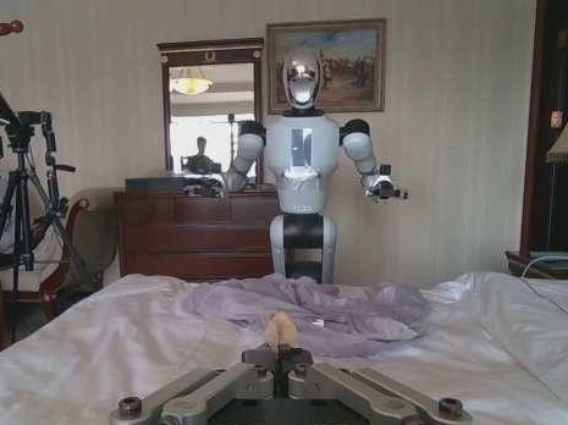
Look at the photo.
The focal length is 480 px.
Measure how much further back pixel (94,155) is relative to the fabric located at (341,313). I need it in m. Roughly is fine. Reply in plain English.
The extra depth of pixel (94,155) over the fabric located at (341,313) is 2.4 meters.
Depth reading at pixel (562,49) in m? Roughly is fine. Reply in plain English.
The range from the camera to pixel (562,49) is 3.2 meters.
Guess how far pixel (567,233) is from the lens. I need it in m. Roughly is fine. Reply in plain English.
Pixel (567,233) lies at roughly 3.2 meters from the camera.
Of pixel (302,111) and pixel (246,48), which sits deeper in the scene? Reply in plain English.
Of pixel (302,111) and pixel (246,48), the more distant from the viewpoint is pixel (246,48).
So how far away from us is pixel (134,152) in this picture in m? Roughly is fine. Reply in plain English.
The camera sees pixel (134,152) at a depth of 3.5 meters.
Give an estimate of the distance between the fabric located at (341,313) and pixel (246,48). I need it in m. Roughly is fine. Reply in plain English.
In the real scene, the fabric located at (341,313) and pixel (246,48) are separated by 2.7 meters, point to point.
